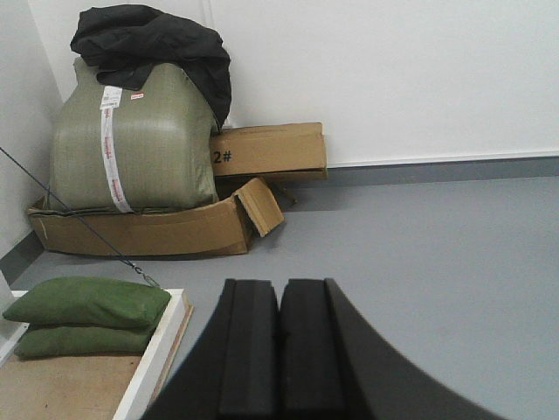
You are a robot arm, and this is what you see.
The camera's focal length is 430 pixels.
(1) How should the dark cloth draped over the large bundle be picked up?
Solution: Pinch a loose fold and lift gently.
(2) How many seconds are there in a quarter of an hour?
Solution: 900 seconds
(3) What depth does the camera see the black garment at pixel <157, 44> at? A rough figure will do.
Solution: Approx. 1.6 meters.
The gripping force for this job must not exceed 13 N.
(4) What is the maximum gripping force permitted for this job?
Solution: 13 N
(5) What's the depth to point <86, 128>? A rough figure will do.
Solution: Approx. 1.6 meters.
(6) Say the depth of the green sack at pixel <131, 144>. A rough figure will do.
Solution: Approx. 1.6 meters.
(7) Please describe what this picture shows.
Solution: A dark gripper extends over a grey surface in a white-walled area, with a large green bundle resting on cardboard, a dark cloth on top of it, and folded green fabric items nearby on the left.
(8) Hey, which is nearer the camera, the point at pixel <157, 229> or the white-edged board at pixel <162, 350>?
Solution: The white-edged board.
